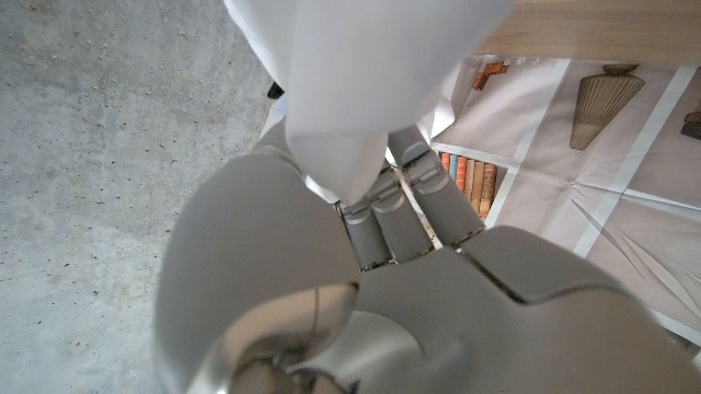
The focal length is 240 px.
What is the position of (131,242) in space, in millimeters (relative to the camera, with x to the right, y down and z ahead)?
(-540, 91, 617)

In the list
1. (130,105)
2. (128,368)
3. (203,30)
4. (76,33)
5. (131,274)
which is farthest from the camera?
(128,368)

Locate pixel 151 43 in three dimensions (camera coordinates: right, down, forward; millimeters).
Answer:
(-411, -313, 518)

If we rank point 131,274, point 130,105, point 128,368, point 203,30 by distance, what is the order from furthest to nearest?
1. point 128,368
2. point 131,274
3. point 203,30
4. point 130,105

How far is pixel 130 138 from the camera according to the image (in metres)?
0.545

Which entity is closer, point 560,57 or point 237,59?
point 560,57

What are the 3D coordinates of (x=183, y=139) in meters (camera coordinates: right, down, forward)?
(-0.415, -0.151, 0.625)

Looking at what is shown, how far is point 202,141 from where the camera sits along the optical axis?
66.0cm

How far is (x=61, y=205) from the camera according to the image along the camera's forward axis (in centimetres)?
50.1

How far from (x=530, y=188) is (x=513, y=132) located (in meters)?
0.110

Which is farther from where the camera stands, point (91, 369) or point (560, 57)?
point (91, 369)

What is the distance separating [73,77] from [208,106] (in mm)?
238

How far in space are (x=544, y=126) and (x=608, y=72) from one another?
0.107 meters

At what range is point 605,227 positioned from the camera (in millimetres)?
419

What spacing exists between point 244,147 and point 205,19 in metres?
0.300

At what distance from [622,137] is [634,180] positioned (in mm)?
67

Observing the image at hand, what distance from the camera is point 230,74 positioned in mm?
655

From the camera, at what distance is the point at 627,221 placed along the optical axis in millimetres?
403

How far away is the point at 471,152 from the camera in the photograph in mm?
552

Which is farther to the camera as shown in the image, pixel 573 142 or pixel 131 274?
pixel 131 274

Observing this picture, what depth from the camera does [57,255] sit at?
523 millimetres

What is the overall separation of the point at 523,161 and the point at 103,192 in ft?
2.946

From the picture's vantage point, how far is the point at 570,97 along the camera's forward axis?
44.4cm
